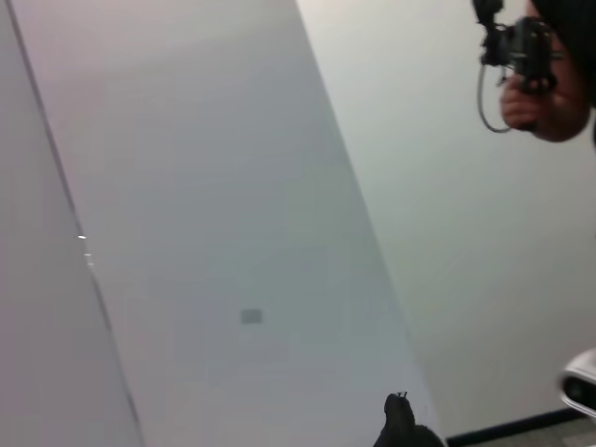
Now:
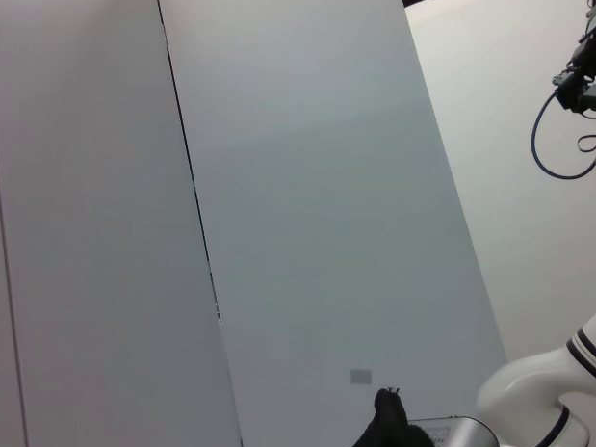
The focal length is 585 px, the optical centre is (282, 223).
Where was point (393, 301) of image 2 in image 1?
[278, 236]
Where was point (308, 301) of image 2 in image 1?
[189, 243]
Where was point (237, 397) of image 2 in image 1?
[119, 352]
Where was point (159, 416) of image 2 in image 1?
[27, 387]
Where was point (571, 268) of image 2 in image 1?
[439, 188]
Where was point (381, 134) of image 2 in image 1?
[255, 58]
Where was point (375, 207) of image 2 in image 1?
[253, 139]
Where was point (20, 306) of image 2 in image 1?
out of view
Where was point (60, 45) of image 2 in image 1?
out of view
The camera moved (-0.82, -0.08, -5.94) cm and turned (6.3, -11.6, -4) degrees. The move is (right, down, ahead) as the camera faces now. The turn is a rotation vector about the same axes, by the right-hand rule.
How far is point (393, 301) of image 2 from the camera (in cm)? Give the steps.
Same point in image 1: (278, 236)
Lens distortion: small
With the camera's turn undone = (278, 236) rotated by (-6.3, 11.6, 4) degrees = (395, 306)
Shift in y = 306 - 301 = 5 px, too small to triangulate
Estimated depth ≈ 87.0 cm
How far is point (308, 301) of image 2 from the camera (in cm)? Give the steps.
Same point in image 1: (189, 243)
Lens distortion: small
With the camera's turn undone = (189, 243) rotated by (-6.3, 11.6, 4) degrees = (305, 305)
Shift in y = 305 - 301 = 4 px, too small to triangulate
Estimated depth ≈ 90.8 cm
